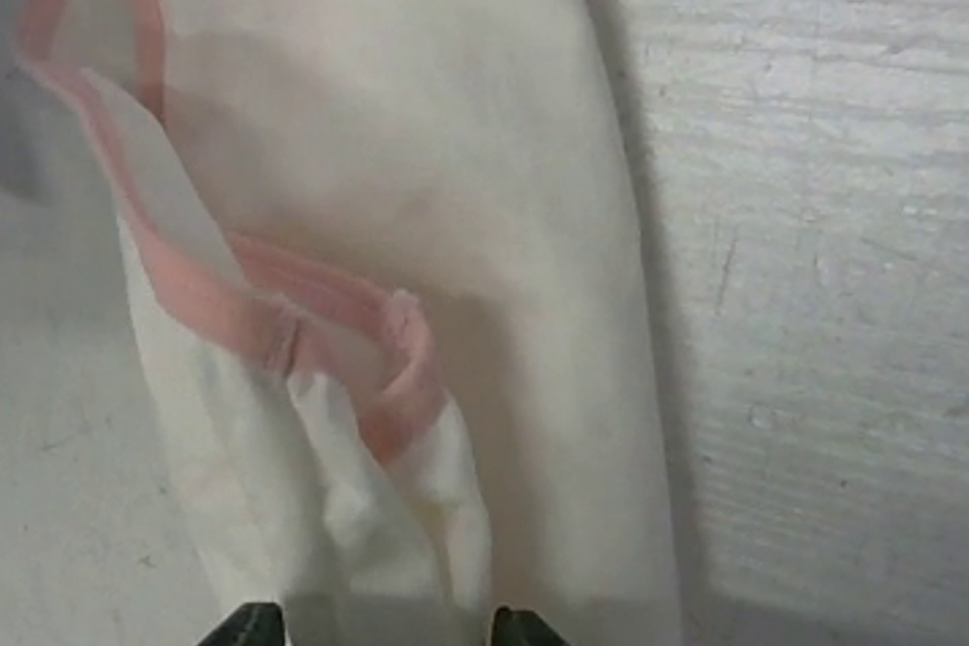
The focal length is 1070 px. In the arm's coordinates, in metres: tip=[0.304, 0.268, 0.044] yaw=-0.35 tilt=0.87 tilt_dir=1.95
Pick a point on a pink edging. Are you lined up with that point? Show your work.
Pink edging: at (226, 316)
Spot straight below the gripper: (378, 606)
Gap right in the image ≈ -0.026 m
Gap up in the image ≈ 0.039 m
Image right, in the arm's axes = (cos(yaw), sin(yaw)) = (cos(-0.35), sin(-0.35)) = (0.939, -0.343)
Image up, in the arm's axes = (-sin(yaw), cos(yaw)) = (0.343, 0.939)
Move = gap right × image right + gap up × image up = -0.026 × (0.939, -0.343) + 0.039 × (0.343, 0.939) = (-0.011, 0.046) m
New position = tip + move = (0.304, 0.268) + (-0.011, 0.046) = (0.293, 0.314) m
Length of the move = √((-0.011)² + 0.046²) = 0.047 m
Lined up (within 0.02 m)? 0.047 ≥ 0.02, so no
